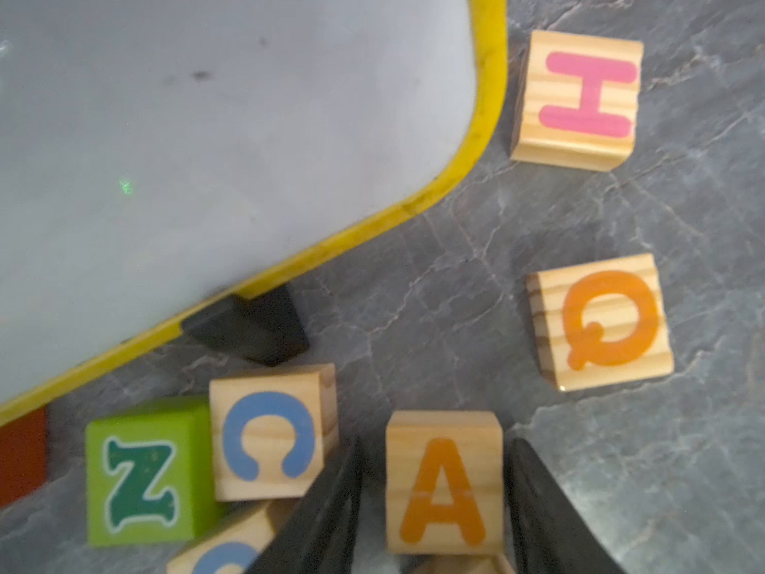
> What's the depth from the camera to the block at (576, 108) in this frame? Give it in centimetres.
Maybe 8.9 centimetres.
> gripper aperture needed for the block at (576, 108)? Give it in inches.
1.2 inches
